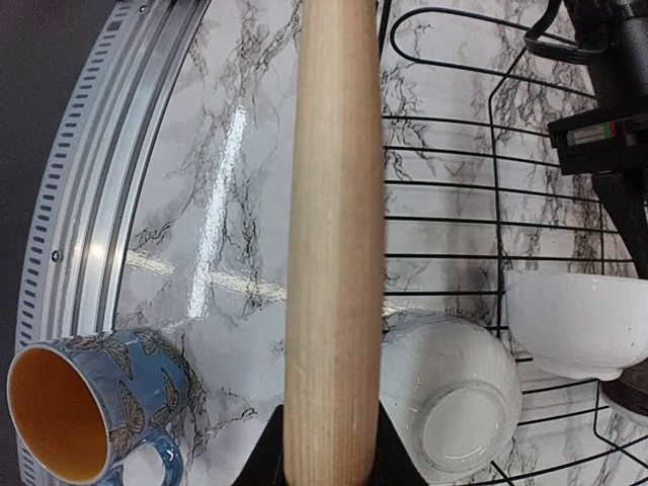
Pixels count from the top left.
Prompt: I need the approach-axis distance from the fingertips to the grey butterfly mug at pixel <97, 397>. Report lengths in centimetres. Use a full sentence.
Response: The approach-axis offset between the TCP and the grey butterfly mug at pixel <97, 397> is 2.9 centimetres.

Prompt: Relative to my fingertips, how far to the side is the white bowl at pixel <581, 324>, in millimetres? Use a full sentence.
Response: Centering the tool tip on the white bowl at pixel <581, 324> calls for a sideways translation of 127 millimetres to the right.

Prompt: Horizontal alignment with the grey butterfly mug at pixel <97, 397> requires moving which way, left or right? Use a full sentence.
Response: To line up with the grey butterfly mug at pixel <97, 397>, the gripper must shift left.

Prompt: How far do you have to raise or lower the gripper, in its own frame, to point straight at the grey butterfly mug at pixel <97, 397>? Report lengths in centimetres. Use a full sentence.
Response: The TCP, moving up or down in the gripper frame to center on the grey butterfly mug at pixel <97, 397>, needs to go 4.5 centimetres down.

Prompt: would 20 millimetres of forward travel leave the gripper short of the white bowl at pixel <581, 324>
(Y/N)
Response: Y

